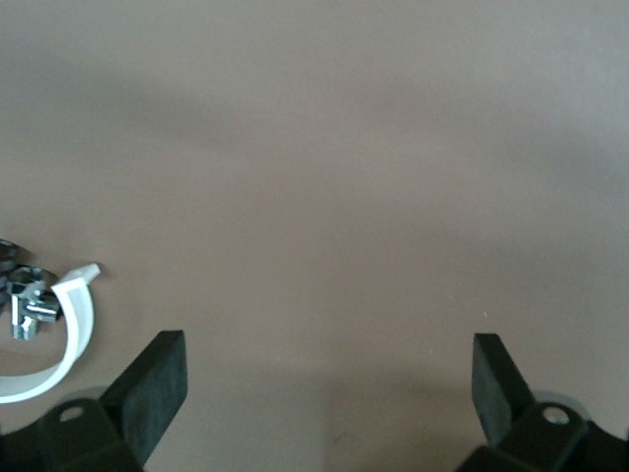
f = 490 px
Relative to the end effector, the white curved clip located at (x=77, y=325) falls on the left.
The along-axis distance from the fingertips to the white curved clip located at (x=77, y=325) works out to 20.9 centimetres.
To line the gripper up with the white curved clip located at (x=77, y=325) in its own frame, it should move 21.2 centimetres to the left and 7.4 centimetres down.
